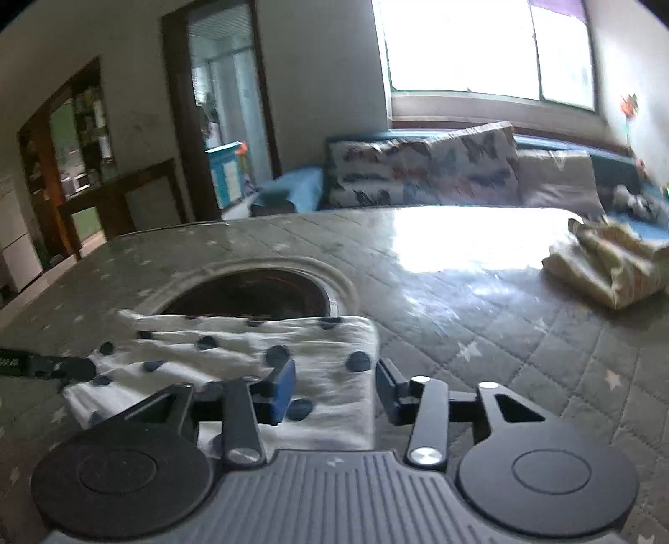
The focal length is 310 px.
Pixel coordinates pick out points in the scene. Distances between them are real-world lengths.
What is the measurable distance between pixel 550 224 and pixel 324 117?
1.809 m

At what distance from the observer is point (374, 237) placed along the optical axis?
495 mm

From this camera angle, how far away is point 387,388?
99 mm

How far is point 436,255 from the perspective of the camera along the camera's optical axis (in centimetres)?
41.9

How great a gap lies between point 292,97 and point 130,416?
2247 mm

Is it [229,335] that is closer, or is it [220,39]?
[229,335]

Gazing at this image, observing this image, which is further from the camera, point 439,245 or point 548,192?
point 548,192

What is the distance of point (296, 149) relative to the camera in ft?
6.627

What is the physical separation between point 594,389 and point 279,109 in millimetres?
2261

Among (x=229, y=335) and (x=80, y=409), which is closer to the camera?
(x=80, y=409)

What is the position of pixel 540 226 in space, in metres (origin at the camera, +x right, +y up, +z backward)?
(0.378, 0.121, -0.474)

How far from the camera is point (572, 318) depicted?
0.878 feet

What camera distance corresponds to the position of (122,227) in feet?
7.736

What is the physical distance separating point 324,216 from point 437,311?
1.190 feet

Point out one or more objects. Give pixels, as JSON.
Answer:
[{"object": "folded yellow-green garment", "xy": [606, 264]}]

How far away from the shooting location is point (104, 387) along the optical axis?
0.177m

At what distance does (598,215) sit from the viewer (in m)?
1.338

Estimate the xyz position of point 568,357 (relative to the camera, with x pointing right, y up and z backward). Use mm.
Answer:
(217, -60, -227)
